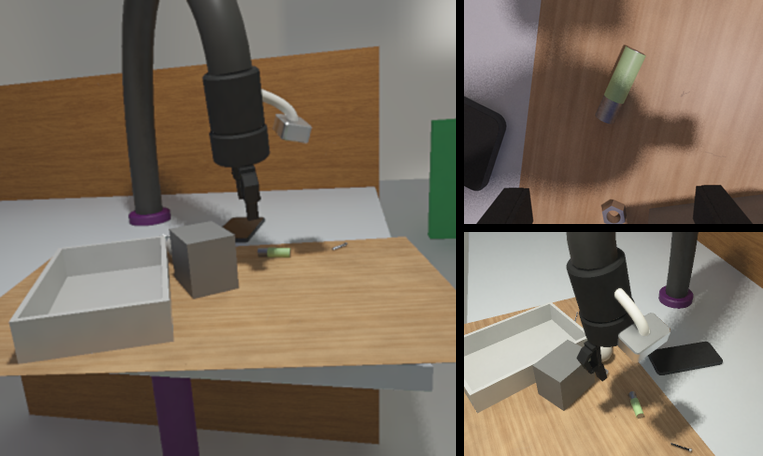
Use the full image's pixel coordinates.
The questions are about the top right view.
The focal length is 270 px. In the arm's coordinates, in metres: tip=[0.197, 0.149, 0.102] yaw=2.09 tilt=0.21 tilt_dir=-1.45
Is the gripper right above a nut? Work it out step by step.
Nut: pixel (615, 207)
Where the gripper would land: (635, 136)
Gap right in the picture: about -0.014 m
Gap up in the picture: about -0.052 m
Picture right, in the arm's axes = (cos(yaw), sin(yaw)) = (cos(2.09), sin(2.09)) = (-0.496, 0.868)
Picture up, in the arm's axes = (-sin(yaw), cos(yaw)) = (-0.868, -0.496)
Move = gap right * picture right + gap up * picture up = -0.014 * (-0.496, 0.868) + (-0.052) * (-0.868, -0.496) = (0.052, 0.014) m
Goal = tip + move = (0.197, 0.149) + (0.052, 0.014) = (0.249, 0.163) m
Distance to move = sqrt(0.052^2 + 0.014^2) = 0.054 m
Lined up (within 0.02 m)? 0.054 >= 0.02, so no
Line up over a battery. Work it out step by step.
Battery: pixel (620, 85)
Where the gripper would land: (635, 136)
Gap right in the picture: about -0.008 m
Gap up in the picture: about 0.038 m
Picture right, in the arm's axes = (cos(yaw), sin(yaw)) = (cos(2.09), sin(2.09)) = (-0.496, 0.868)
Picture up, in the arm's axes = (-sin(yaw), cos(yaw)) = (-0.868, -0.496)
Move = gap right * picture right + gap up * picture up = -0.008 * (-0.496, 0.868) + 0.038 * (-0.868, -0.496) = (-0.029, -0.026) m
Goal = tip + move = (0.197, 0.149) + (-0.029, -0.026) = (0.168, 0.123) m
Distance to move = sqrt((-0.029)^2 + (-0.026)^2) = 0.039 m
Lined up before moving (within 0.02 m)? 0.039 >= 0.02, so no
